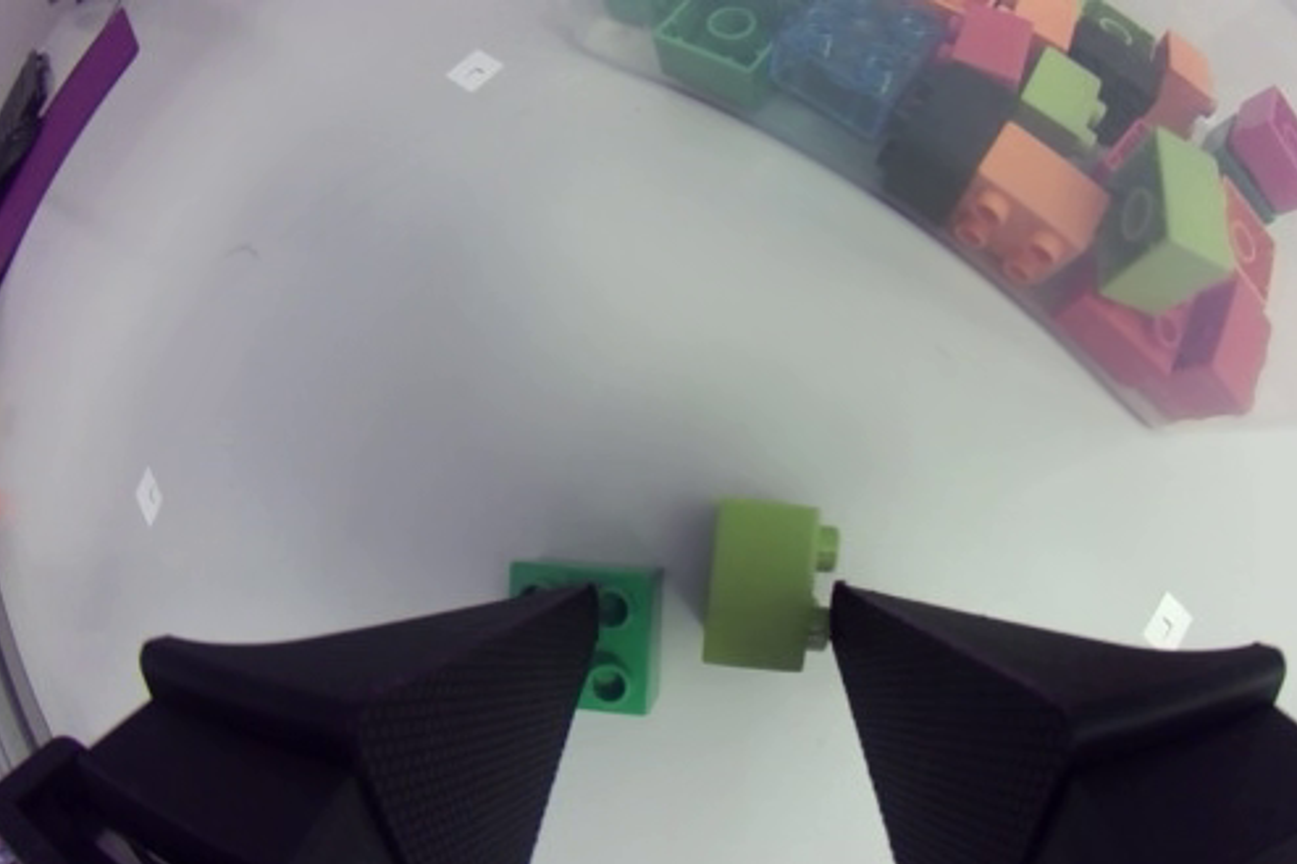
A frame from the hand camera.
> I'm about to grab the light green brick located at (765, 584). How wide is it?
Approximately 21mm.
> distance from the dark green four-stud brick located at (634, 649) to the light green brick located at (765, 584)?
31mm
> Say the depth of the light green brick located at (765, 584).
It's roughly 112mm from the lens.
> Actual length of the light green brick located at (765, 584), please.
Somewhere around 33mm.
